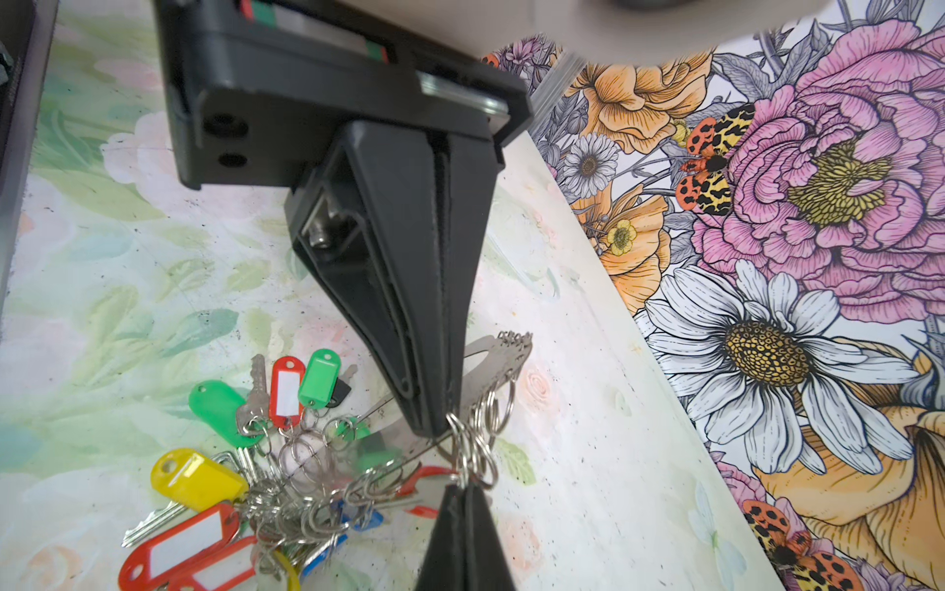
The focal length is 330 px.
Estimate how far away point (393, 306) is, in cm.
9.1
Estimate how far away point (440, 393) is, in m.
0.096
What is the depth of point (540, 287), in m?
0.480
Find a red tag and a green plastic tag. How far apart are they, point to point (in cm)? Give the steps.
Red tag: pixel (192, 540), depth ≈ 16.1 cm
Green plastic tag: pixel (214, 401), depth ≈ 20.3 cm
Offset across the image ≈ 5.7 cm
Depth offset = 20.3 - 16.1 = 4.2 cm
Total distance = √(offset across the image² + depth offset²) = √(5.7² + 4.2²) = 7.1 cm
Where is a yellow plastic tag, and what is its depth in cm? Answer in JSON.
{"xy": [198, 483], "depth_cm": 17.0}
